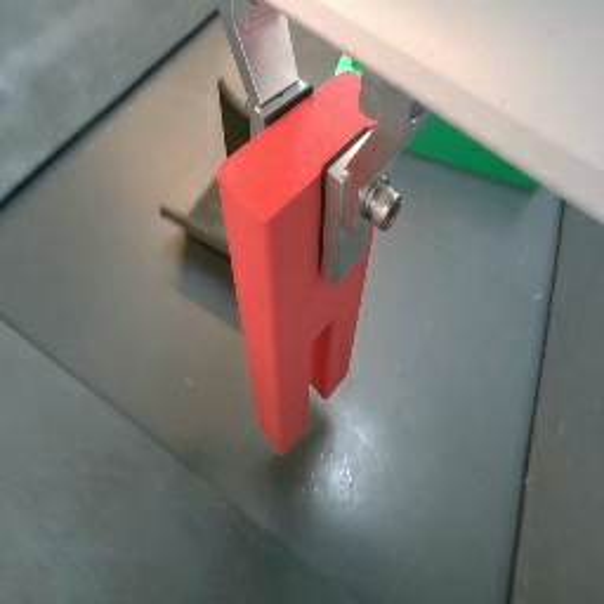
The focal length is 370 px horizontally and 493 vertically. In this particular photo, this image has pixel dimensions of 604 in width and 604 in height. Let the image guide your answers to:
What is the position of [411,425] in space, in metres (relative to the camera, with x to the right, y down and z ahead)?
(0.088, 0.070, 0.276)

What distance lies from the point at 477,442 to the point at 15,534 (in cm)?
28.6

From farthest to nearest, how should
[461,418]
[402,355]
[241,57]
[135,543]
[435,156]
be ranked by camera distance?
1. [435,156]
2. [402,355]
3. [461,418]
4. [135,543]
5. [241,57]

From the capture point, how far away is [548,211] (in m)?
0.38

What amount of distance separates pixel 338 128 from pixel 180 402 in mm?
210

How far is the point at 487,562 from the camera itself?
0.24 metres

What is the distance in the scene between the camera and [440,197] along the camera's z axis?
38.5 centimetres

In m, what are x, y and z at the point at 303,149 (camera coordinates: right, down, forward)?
(0.003, -0.040, 0.128)

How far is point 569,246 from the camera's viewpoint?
337 millimetres

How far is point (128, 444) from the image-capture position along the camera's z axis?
0.803ft

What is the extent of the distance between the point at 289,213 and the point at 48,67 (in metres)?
0.43

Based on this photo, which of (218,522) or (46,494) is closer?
(46,494)

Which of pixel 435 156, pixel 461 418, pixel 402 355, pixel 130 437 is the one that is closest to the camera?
pixel 130 437

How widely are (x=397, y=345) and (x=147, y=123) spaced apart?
344 millimetres

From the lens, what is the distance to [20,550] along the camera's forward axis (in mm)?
168

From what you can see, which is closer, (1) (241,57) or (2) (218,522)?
(1) (241,57)

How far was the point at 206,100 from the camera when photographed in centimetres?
45.6

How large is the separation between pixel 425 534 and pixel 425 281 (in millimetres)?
163

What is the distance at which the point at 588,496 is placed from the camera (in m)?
0.22

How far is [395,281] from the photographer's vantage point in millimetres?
336

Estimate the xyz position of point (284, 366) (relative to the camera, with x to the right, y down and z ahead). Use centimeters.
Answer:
(-0.5, 2.3, 17.4)

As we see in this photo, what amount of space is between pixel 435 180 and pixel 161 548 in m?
0.36

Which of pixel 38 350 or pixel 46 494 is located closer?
pixel 46 494
